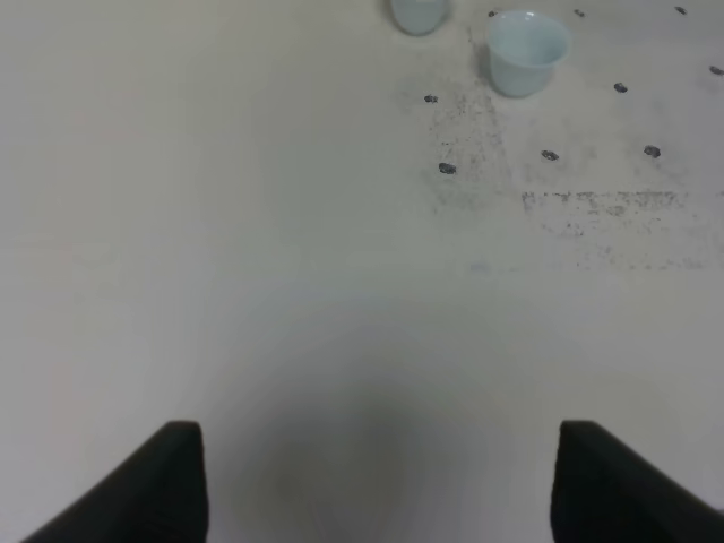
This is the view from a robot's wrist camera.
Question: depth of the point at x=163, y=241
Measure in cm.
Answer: Approximately 39.4 centimetres.

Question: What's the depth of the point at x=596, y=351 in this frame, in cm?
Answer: Approximately 37.3 centimetres.

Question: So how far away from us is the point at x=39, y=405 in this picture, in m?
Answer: Approximately 0.335 metres.

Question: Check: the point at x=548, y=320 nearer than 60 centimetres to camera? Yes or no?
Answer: Yes.

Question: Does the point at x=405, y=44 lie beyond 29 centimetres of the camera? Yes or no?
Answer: Yes.

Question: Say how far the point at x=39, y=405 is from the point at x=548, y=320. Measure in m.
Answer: Approximately 0.266 metres.

